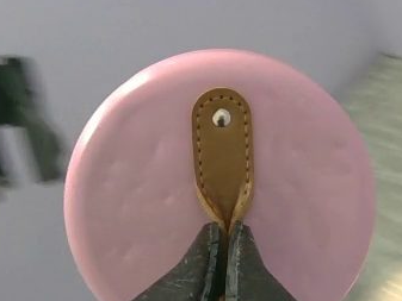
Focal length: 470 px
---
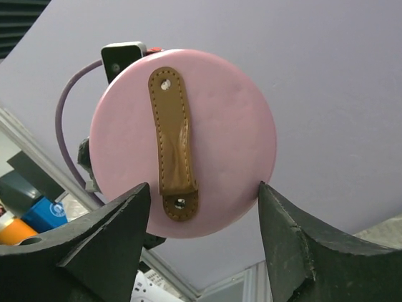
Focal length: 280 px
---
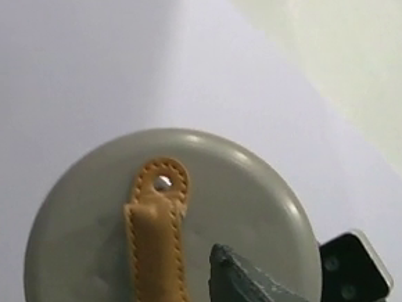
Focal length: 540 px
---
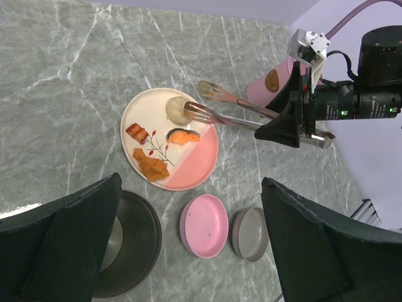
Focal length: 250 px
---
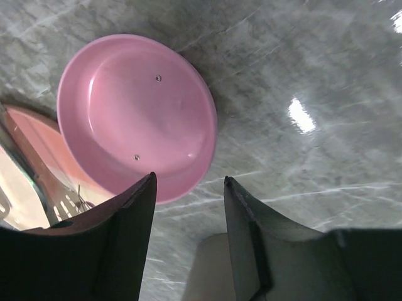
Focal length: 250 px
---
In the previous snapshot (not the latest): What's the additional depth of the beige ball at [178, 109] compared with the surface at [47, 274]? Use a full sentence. Along the optical axis, the beige ball at [178, 109] lies beyond the surface at [47, 274] by 39.5 centimeters.
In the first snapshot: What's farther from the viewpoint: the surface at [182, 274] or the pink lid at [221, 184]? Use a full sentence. Comparing the surface at [182, 274] with the pink lid at [221, 184], the object at greater depth is the pink lid at [221, 184].
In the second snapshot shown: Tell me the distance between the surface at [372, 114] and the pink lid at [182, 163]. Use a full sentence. In the real scene, the surface at [372, 114] and the pink lid at [182, 163] are separated by 58.8 centimeters, point to point.
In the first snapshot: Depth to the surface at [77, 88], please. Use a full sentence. The surface at [77, 88] lies at roughly 76.0 centimeters from the camera.
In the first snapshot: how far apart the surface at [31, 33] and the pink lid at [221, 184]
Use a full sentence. The vector from the surface at [31, 33] to the pink lid at [221, 184] has a length of 64.3 centimeters.
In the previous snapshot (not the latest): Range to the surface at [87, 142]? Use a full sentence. The surface at [87, 142] appears at a camera distance of 40.1 centimeters.
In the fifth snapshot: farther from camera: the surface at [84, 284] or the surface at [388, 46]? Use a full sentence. Seen from the camera, of the surface at [84, 284] and the surface at [388, 46] the further one is the surface at [388, 46].
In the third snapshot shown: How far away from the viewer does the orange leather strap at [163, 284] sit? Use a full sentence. The depth of the orange leather strap at [163, 284] is 17.0 centimeters.
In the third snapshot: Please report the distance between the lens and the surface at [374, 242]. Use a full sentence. Relative to the camera, the surface at [374, 242] sits at a depth of 95.4 centimeters.
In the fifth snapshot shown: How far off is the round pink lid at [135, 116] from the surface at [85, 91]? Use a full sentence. Going straight from the surface at [85, 91] to the round pink lid at [135, 116] covers 3.9 centimeters.
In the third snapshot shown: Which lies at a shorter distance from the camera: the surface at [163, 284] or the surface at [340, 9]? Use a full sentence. Of the surface at [163, 284] and the surface at [340, 9], the lower depth value goes to the surface at [163, 284].
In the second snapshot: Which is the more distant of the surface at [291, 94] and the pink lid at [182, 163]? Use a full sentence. Comparing the pink lid at [182, 163] and the surface at [291, 94], the more distant object is the surface at [291, 94].
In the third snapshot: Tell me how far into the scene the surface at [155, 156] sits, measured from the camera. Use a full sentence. The camera's distance to the surface at [155, 156] comes out to 18.5 centimeters.
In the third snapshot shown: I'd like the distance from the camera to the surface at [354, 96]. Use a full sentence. The estimated depth of the surface at [354, 96] from the camera is 101.8 centimeters.
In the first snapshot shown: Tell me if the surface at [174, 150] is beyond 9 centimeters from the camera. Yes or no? Yes
